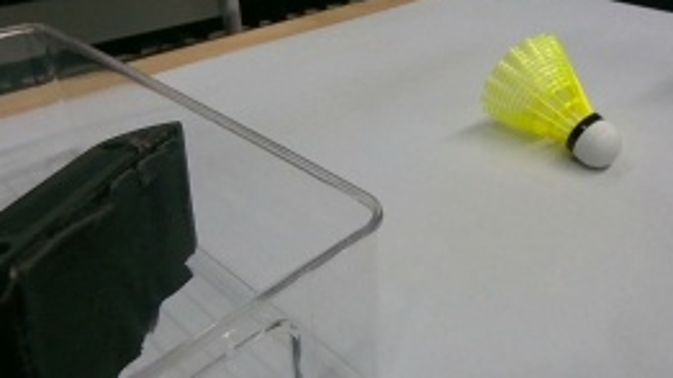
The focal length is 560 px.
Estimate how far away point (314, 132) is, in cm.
35.4
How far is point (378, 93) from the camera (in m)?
0.41
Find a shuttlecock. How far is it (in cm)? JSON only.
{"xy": [535, 101], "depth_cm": 32.7}
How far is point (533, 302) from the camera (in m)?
0.23
